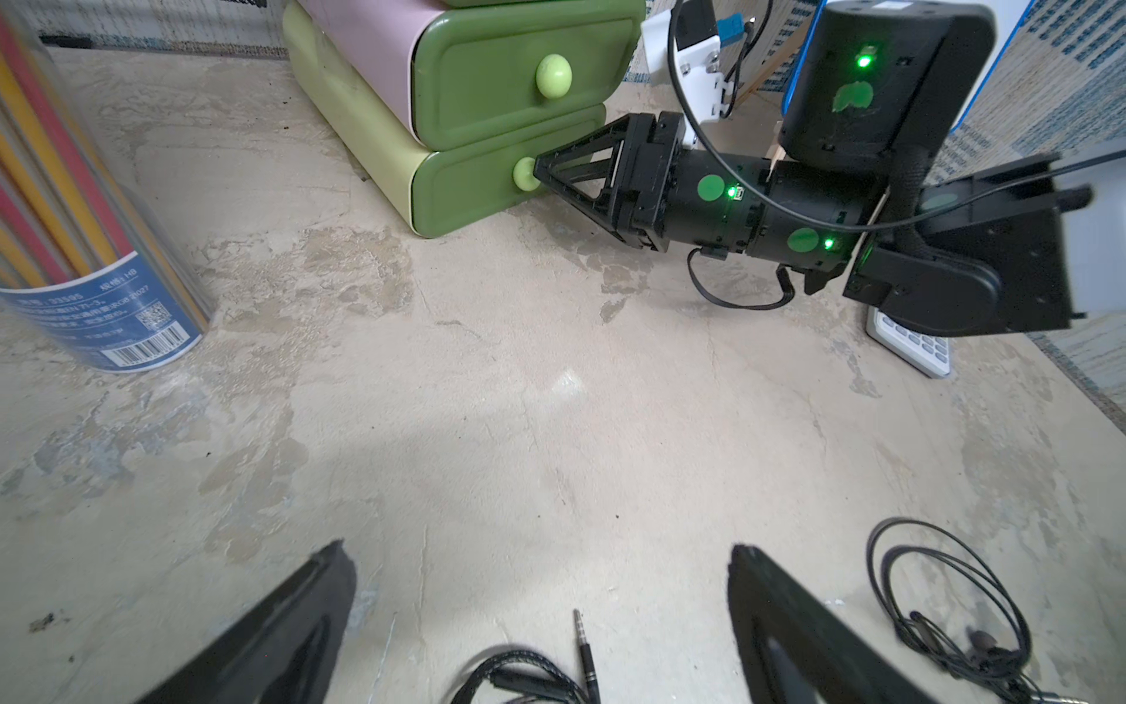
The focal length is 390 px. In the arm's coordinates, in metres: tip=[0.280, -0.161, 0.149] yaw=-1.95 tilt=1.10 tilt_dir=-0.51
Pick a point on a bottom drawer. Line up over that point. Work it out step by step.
Bottom drawer: pixel (443, 189)
Spot straight below the gripper: (481, 605)
Gap right in the picture ≈ -0.053 m
Gap up in the picture ≈ 0.224 m
Picture right, in the arm's axes = (cos(yaw), sin(yaw)) = (cos(-1.95), sin(-1.95)) = (-0.370, -0.929)
Picture up, in the arm's axes = (-sin(yaw), cos(yaw)) = (0.929, -0.370)
Move = gap right * picture right + gap up * picture up = -0.053 * (-0.370, -0.929) + 0.224 * (0.929, -0.370) = (0.228, -0.034) m
Goal = tip + move = (0.280, -0.161) + (0.228, -0.034) = (0.508, -0.195) m
Length of the move = sqrt(0.228^2 + (-0.034)^2) = 0.231 m
Lined up already (within 0.02 m)? 0.231 >= 0.02, so no
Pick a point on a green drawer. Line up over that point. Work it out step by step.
Green drawer: pixel (482, 50)
Spot straight below the gripper: (481, 605)
Gap right in the picture ≈ -0.036 m
Gap up in the picture ≈ 0.226 m
Picture right, in the arm's axes = (cos(yaw), sin(yaw)) = (cos(-1.95), sin(-1.95)) = (-0.370, -0.929)
Picture up, in the arm's axes = (-sin(yaw), cos(yaw)) = (0.929, -0.370)
Move = gap right * picture right + gap up * picture up = -0.036 * (-0.370, -0.929) + 0.226 * (0.929, -0.370) = (0.223, -0.050) m
Goal = tip + move = (0.280, -0.161) + (0.223, -0.050) = (0.503, -0.211) m
Length of the move = sqrt(0.223^2 + (-0.050)^2) = 0.229 m
Lined up already (within 0.02 m)? 0.229 >= 0.02, so no
